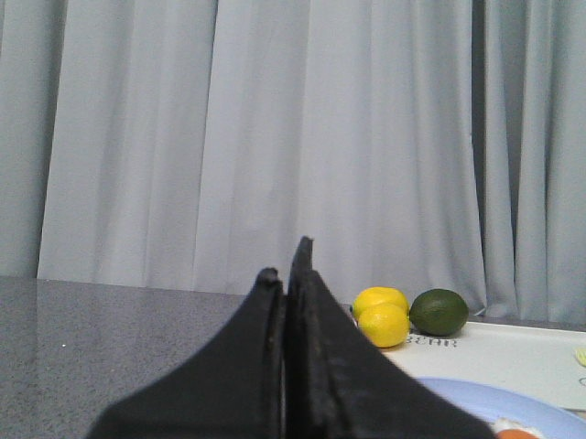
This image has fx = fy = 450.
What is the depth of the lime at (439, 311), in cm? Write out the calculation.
True size ≈ 6.5 cm
Opposite edges: (439, 289), (439, 335)
Size in the image = 335 - 289 = 46 px
Depth = focal length · true size / size in the image = 450 · 6.5 / 46 = 63.6 cm
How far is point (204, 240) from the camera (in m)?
0.814
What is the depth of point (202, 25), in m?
0.797
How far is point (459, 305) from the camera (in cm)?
64.8
